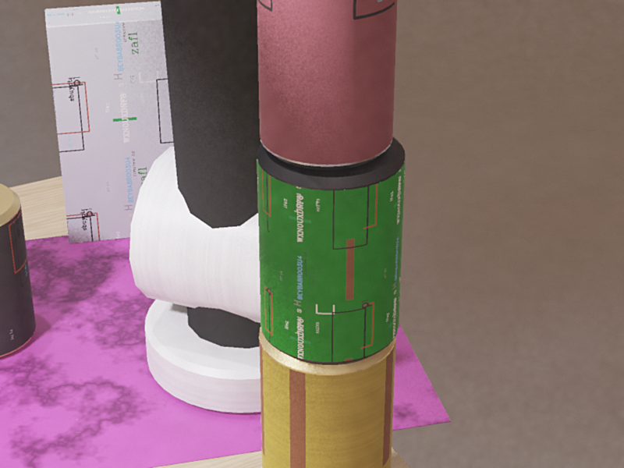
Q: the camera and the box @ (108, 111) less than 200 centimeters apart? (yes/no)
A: yes
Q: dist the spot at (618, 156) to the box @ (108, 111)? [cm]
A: 185.5 centimeters
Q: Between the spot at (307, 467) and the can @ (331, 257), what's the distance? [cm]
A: 13.7 centimeters
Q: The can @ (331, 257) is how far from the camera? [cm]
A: 65.9 centimeters
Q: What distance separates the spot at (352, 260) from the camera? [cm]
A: 66.2 centimeters
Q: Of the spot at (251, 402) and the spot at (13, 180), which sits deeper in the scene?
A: the spot at (13, 180)
